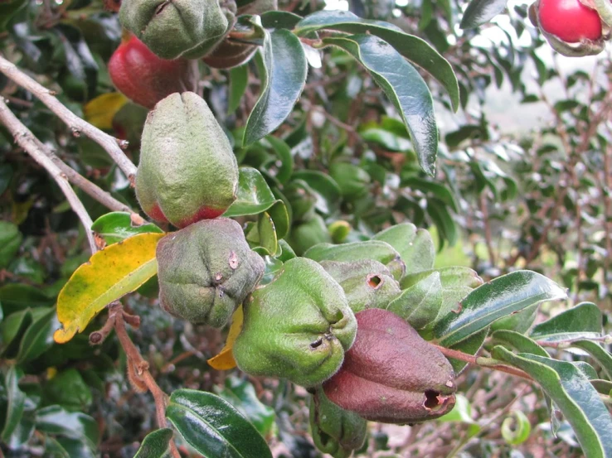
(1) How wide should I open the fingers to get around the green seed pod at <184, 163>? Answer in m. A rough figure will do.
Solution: I'd put it at 0.03 m.
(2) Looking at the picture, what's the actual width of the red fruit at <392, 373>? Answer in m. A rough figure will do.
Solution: The red fruit at <392, 373>: about 0.03 m.
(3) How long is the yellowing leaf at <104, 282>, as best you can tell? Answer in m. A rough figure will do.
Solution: It's about 0.04 m long.
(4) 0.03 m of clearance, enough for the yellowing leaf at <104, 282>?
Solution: yep
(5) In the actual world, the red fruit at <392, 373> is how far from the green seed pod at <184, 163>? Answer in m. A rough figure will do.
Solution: Just about 0.08 m.
